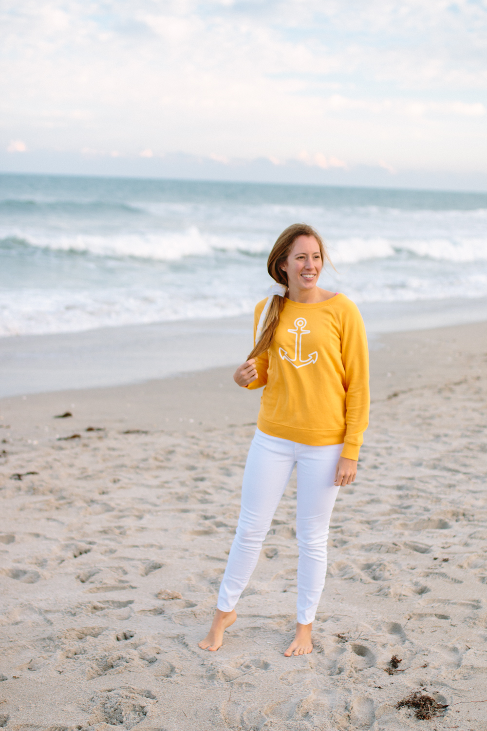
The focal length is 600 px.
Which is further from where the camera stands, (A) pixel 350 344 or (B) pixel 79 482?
(B) pixel 79 482

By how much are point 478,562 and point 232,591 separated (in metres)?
1.60

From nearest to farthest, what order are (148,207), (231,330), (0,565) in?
1. (0,565)
2. (231,330)
3. (148,207)

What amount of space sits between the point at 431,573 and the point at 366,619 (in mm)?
605

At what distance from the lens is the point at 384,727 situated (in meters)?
2.28

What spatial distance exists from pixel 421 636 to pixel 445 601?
0.35 m

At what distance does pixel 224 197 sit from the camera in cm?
6397

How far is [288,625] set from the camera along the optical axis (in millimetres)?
3035

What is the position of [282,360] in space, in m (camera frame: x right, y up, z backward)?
(0.17, 0.02, -2.63)

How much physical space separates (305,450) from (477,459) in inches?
128

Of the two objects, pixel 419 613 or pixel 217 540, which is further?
pixel 217 540

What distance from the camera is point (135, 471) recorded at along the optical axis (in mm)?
5203

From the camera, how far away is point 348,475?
100 inches

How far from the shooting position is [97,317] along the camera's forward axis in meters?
11.7

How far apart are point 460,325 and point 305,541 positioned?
10538 millimetres

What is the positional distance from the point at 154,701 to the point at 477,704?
1297mm

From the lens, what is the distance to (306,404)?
102 inches

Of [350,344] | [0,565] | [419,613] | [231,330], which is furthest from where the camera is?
[231,330]

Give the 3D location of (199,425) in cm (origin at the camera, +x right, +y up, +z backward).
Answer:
(-48, -67, -662)

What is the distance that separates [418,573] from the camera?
3438 millimetres

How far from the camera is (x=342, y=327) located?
2.55m

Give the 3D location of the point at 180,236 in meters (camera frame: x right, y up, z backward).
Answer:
(-2.68, 5.53, -25.53)

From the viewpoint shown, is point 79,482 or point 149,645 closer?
point 149,645
